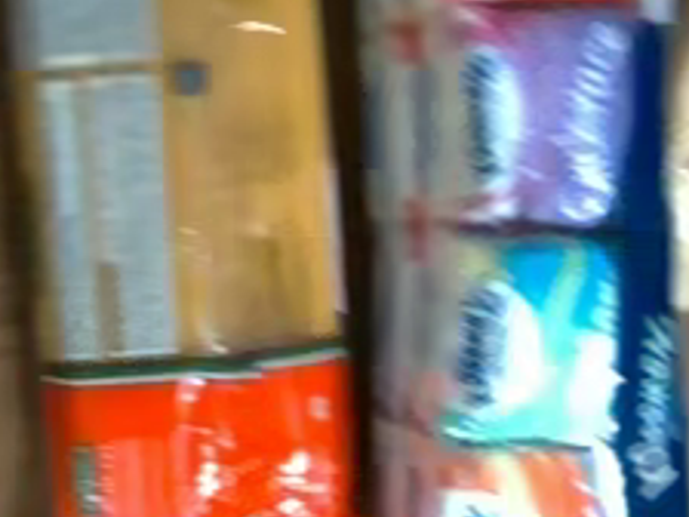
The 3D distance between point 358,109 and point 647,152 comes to 0.08 m.
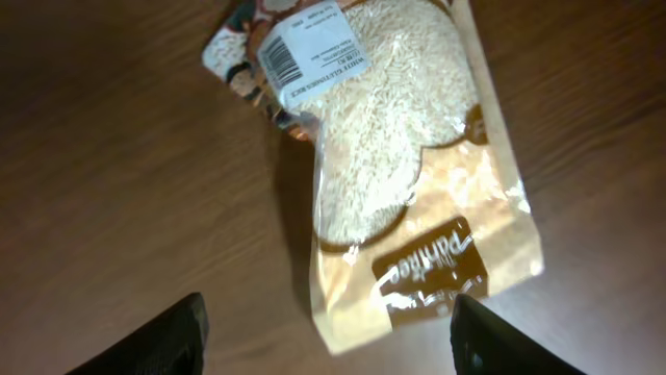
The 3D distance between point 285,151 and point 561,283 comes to 0.22 m.
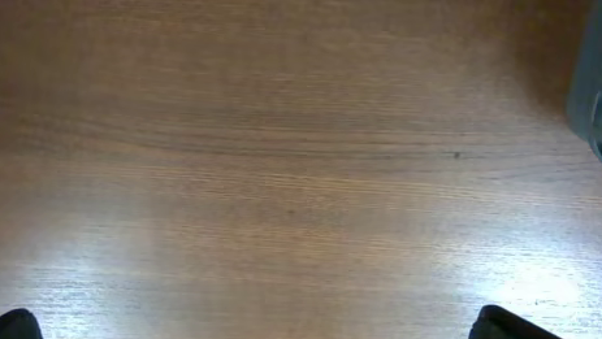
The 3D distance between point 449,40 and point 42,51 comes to 0.28 m.
